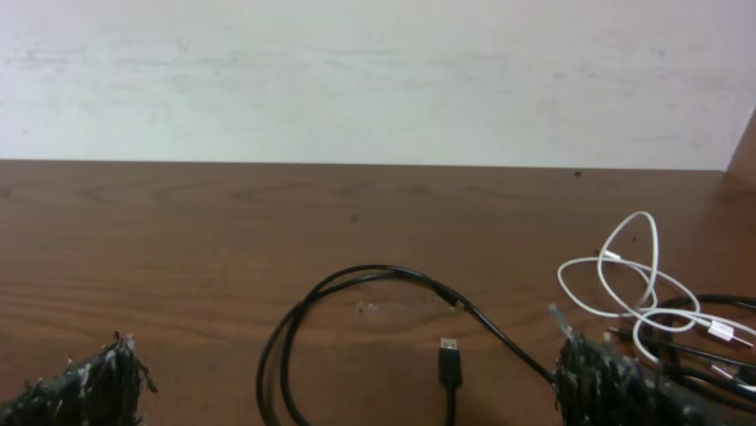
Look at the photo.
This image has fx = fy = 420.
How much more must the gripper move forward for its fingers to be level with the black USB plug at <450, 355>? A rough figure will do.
about 17cm
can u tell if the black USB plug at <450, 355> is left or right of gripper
right
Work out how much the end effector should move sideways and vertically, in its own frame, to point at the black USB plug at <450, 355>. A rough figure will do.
right 8cm, down 14cm
